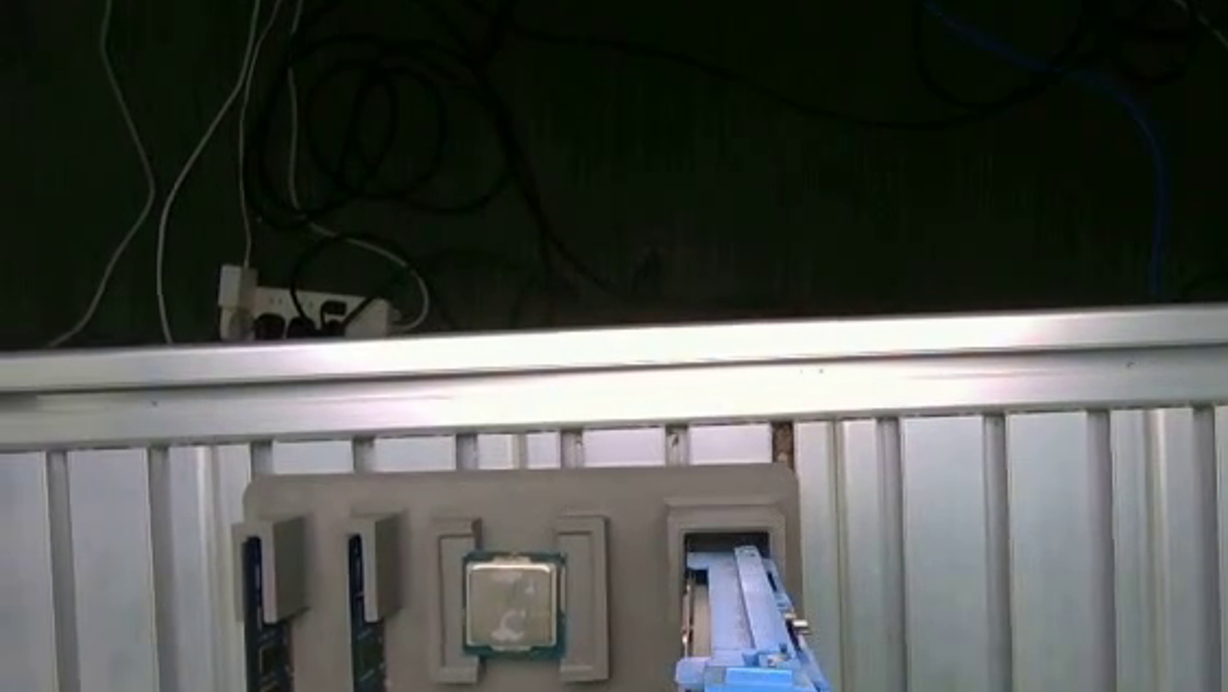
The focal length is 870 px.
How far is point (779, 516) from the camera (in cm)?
31.0
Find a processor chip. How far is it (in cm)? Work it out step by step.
Pixel: (511, 594)
Opposite edges: (463, 603), (559, 603)
Apparent span = 559 - 463 = 96 px
Actual span ≈ 3.5 cm
Distance from the camera = focal length · actual span / apparent span = 870 · 3.5 / 96 = 31.7 cm
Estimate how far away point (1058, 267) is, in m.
1.161
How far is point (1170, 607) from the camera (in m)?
0.327
